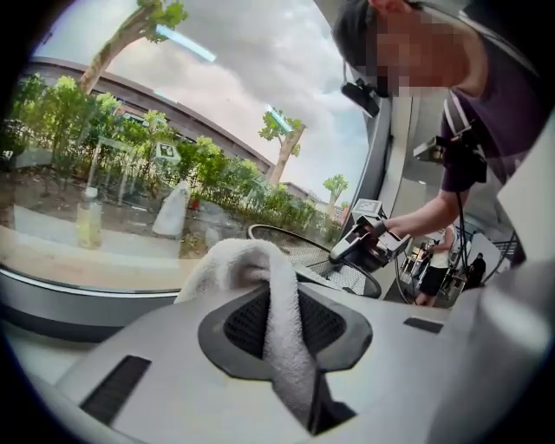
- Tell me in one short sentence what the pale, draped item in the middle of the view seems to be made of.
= It seems to be made of soft, fluffy fabric, like terry towelling.
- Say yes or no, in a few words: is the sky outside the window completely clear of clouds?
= No, it's cloudy.
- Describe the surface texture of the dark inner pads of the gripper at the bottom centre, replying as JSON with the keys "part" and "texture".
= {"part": "dark inner pads of the gripper", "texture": "covered in small raised bumps or a fine grid"}
- What's the z-distance of the spot at (388,199) from the camera, in millimetres? Just the number.
= 1378
- Give the depth of the spot at (261,278) relative to the camera. Give it in millimetres. Just the number.
= 102
- how far is the spot at (276,277) from the spot at (261,278) in real life
Give it in millimetres. Just the number.
= 14
